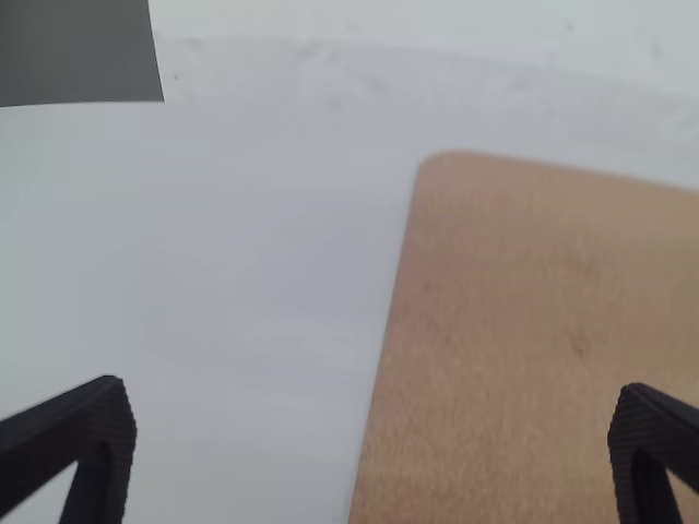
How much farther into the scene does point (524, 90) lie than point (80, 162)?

By about 9.4 cm.

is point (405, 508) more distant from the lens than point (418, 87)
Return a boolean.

False

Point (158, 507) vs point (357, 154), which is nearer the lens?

Point (158, 507), it seems.

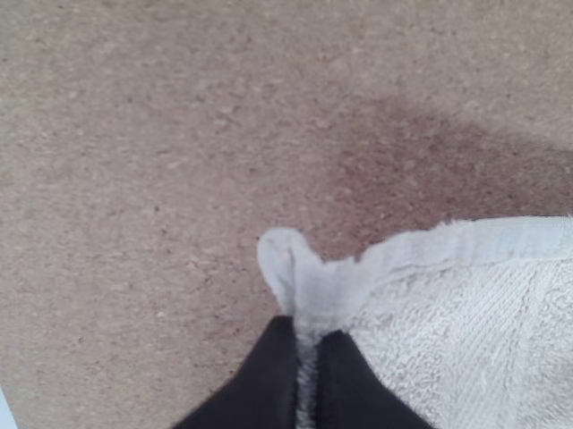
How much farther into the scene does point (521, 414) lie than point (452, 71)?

By about 3.6 cm.

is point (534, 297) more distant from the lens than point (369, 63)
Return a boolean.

True

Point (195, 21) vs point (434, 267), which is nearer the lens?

Point (195, 21), it seems.

